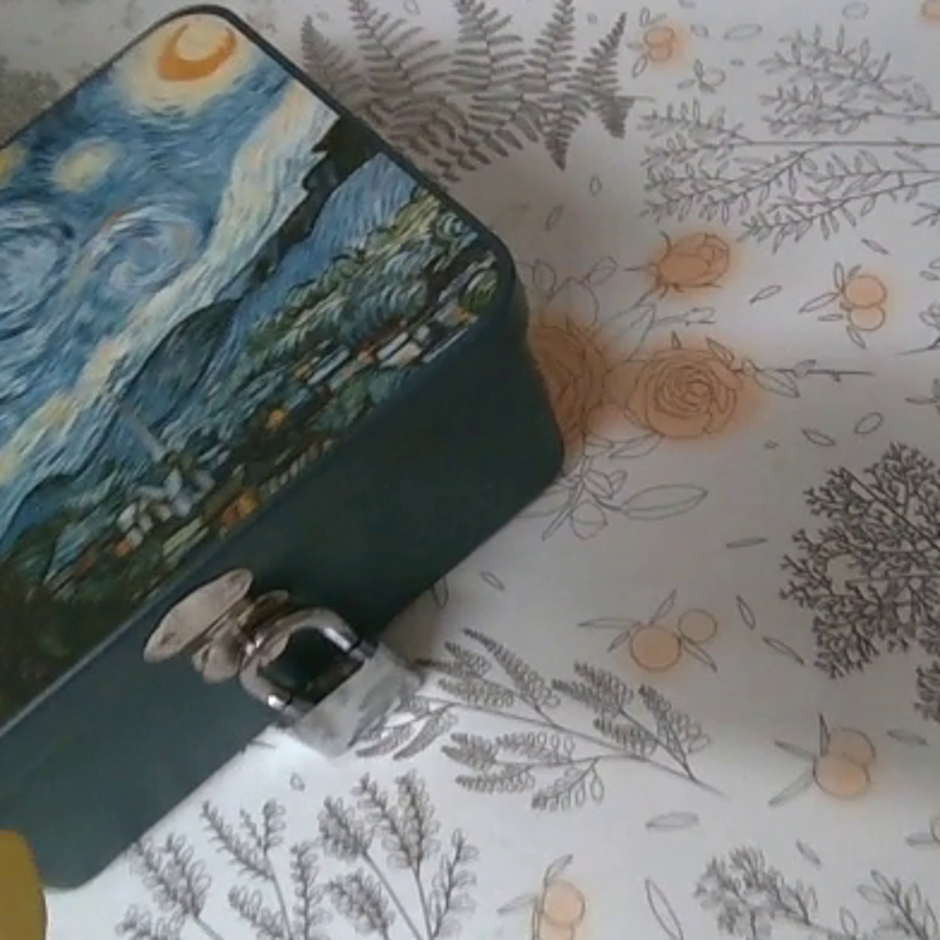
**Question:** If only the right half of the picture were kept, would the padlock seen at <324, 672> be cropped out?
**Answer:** yes

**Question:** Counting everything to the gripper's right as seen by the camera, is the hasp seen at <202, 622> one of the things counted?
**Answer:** no

